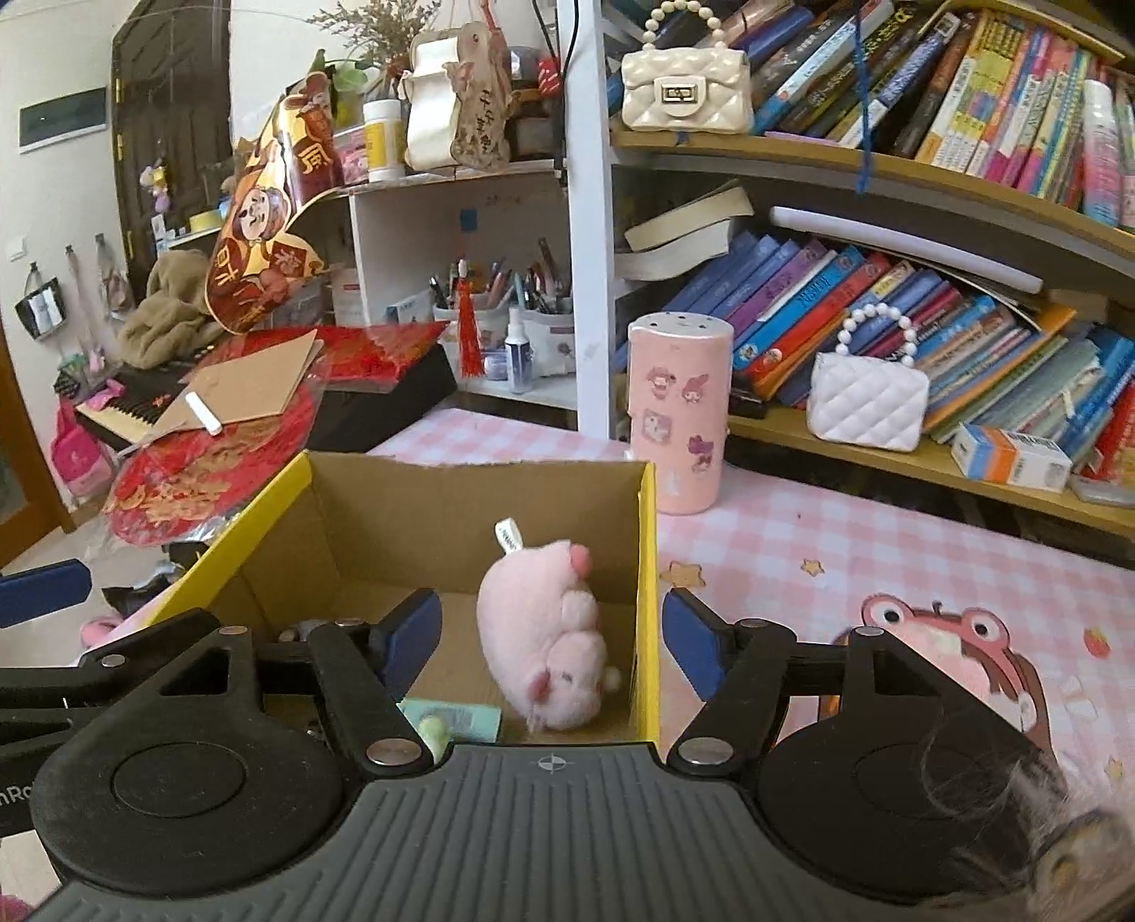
| gripper opening for the pink plush pig (centimetres) | 6.5 |
| camera range to the pink plush pig (centimetres) | 26.7 |
